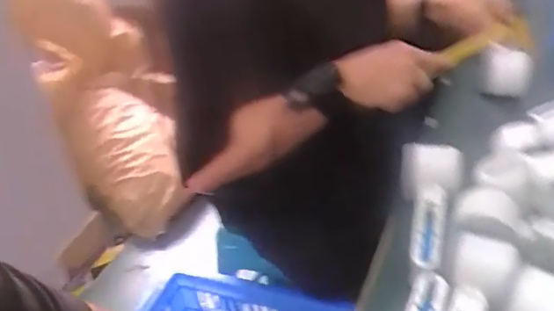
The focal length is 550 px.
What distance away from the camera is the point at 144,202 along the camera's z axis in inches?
60.58

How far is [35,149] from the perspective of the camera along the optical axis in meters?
1.442

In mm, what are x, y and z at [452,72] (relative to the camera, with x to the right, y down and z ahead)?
(239, -113, 746)

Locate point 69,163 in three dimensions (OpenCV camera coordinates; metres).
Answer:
(-0.563, 0.023, 1.484)

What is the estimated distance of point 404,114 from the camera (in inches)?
28.17

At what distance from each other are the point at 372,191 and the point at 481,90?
23.9 cm

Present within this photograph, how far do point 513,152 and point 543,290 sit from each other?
0.165 m

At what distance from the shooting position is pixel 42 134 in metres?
1.447

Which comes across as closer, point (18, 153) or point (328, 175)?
point (328, 175)

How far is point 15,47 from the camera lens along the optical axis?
52.45 inches

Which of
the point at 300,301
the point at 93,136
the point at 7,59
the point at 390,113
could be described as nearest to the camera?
the point at 390,113

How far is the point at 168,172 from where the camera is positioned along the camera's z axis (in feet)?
5.055

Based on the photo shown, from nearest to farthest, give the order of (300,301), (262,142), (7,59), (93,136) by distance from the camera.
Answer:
(262,142) → (300,301) → (7,59) → (93,136)

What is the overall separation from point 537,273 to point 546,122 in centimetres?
27.4

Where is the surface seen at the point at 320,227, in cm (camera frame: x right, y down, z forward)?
(7.5, 12.4, 94.9)

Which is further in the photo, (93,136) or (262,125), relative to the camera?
(93,136)

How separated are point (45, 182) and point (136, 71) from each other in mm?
462

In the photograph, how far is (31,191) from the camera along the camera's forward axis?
148.2cm

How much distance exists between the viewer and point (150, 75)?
5.544ft

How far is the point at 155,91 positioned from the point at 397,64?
124.6 cm

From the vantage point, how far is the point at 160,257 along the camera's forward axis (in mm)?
1537

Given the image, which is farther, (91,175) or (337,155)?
(91,175)

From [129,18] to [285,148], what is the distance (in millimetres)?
1028
